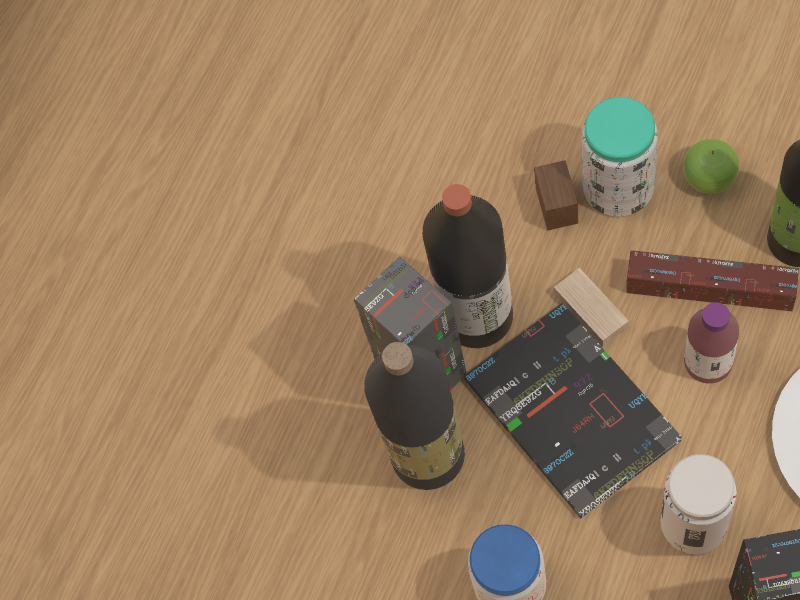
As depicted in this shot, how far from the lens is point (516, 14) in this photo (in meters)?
2.090

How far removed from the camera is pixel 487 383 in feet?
6.123

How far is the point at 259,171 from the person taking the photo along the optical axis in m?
2.038

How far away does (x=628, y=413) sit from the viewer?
6.006 ft

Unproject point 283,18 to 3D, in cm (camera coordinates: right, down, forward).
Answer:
(-15.9, -38.3, 213.1)

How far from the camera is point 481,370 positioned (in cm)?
187.4

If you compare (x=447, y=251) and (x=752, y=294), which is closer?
(x=447, y=251)

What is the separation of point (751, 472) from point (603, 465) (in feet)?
0.555

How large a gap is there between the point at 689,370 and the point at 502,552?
1.121 ft

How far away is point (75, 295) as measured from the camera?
199.5cm

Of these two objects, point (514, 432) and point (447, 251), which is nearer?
point (447, 251)

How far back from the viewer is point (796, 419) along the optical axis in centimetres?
180.7

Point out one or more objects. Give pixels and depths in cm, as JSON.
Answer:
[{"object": "bottle", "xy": [470, 265], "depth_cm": 169.0}]

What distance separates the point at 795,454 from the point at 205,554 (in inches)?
27.24

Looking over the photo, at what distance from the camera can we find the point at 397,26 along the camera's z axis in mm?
2105

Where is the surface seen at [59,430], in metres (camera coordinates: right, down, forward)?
(-0.417, 0.160, 1.921)

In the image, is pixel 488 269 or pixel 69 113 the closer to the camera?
pixel 488 269

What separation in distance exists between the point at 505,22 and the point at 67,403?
0.758m
